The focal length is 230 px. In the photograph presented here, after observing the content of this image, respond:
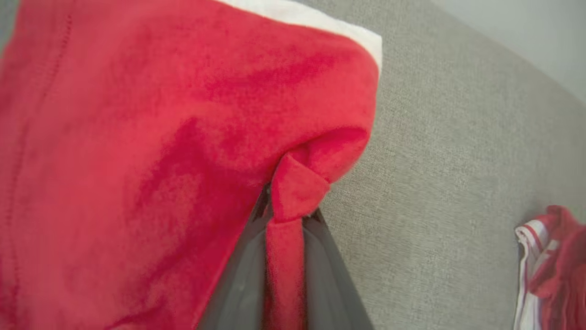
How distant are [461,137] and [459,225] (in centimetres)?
8.4

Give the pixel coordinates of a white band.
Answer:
(349, 30)

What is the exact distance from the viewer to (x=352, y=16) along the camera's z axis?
7.98 inches

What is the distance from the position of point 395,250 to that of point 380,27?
0.652 ft

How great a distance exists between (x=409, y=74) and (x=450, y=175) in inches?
3.90

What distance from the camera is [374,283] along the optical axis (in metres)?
0.157

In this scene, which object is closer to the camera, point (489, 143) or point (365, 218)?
point (365, 218)

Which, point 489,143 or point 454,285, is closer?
point 454,285

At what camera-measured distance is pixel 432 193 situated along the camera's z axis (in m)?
0.186

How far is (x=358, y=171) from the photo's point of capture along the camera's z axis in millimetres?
168

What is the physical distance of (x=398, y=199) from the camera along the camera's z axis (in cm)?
17.4

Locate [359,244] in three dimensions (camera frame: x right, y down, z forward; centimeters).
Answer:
(4.8, 5.7, 15.8)

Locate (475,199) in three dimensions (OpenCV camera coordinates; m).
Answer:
(0.167, 0.032, 0.198)

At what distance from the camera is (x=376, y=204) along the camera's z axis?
16.7cm

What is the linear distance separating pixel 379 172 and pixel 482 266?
0.124 metres

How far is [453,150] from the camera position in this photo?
203mm

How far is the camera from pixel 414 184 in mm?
182
